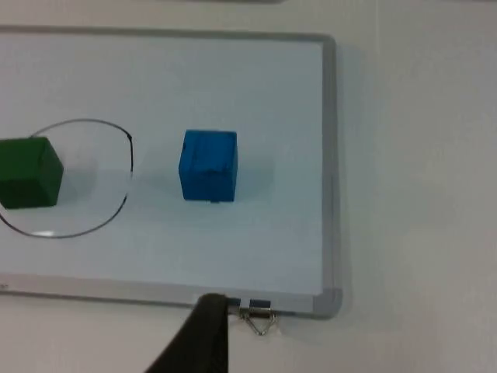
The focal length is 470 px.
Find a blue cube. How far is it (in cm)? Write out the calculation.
Position in the image: (207, 165)
Edges: (207, 200), (209, 130)
Apparent span = √((209 - 207)² + (200 - 130)²) = 70 px
Actual span ≈ 6.6 cm
Distance from the camera = focal length · actual span / apparent span = 470 · 6.6 / 70 = 44.3 cm
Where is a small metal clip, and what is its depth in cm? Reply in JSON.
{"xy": [257, 318], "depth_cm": 38.7}
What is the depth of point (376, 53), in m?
0.592
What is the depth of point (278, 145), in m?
0.496
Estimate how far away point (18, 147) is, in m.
0.438
